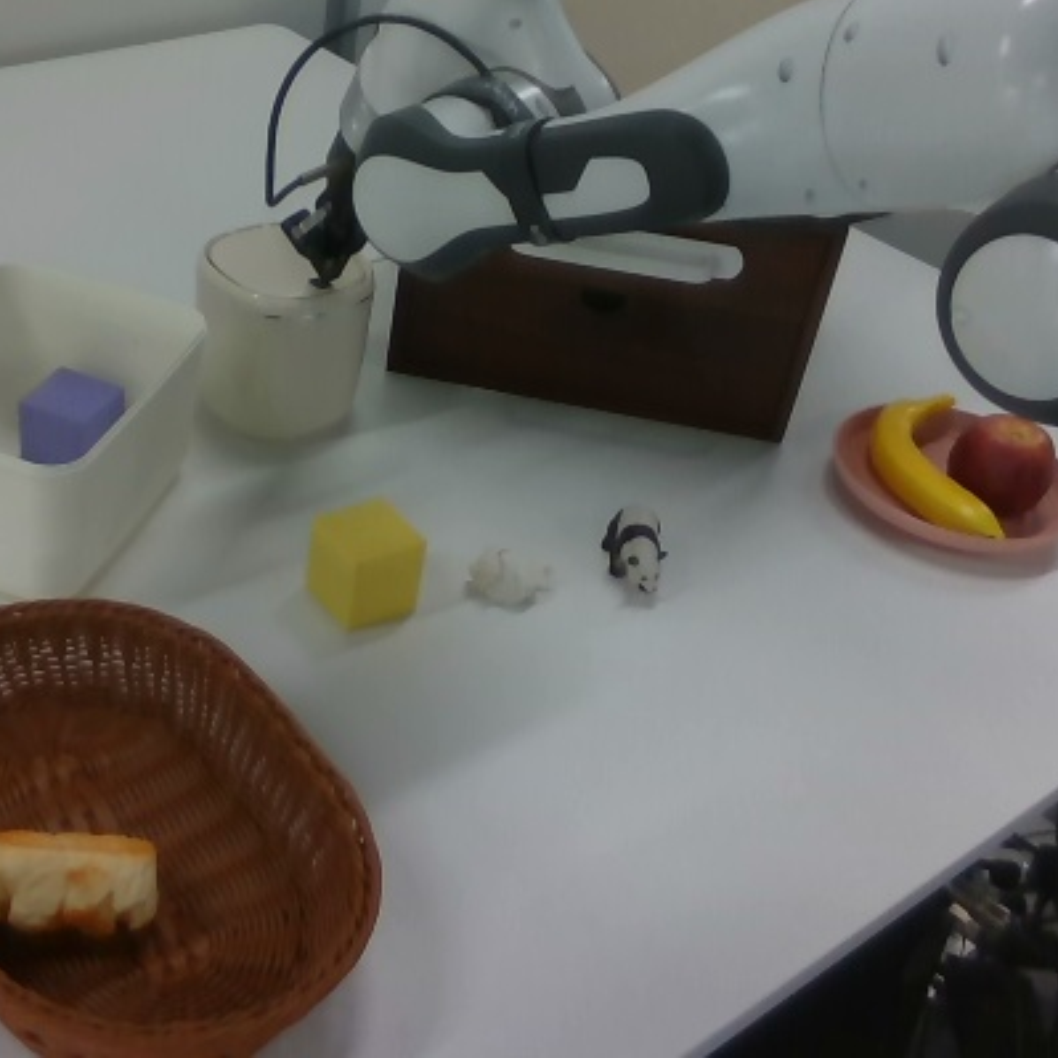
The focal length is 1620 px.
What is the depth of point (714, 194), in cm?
79.4
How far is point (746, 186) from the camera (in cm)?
78.9
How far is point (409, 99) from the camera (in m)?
1.016
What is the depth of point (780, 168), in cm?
77.5
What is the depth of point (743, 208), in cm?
79.9
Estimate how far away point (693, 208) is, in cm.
79.9
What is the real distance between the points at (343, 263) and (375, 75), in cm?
22.9
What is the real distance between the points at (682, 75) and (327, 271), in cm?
47.4
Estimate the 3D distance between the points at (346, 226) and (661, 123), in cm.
40.4
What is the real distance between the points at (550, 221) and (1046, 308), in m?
0.289
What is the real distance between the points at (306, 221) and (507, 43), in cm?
24.6
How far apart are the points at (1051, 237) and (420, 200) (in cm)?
36.6
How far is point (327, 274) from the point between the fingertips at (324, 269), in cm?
1.4
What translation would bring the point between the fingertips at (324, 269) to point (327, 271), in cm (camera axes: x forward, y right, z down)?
-1.5, 0.2, 0.3
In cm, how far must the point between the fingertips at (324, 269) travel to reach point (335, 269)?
2.4
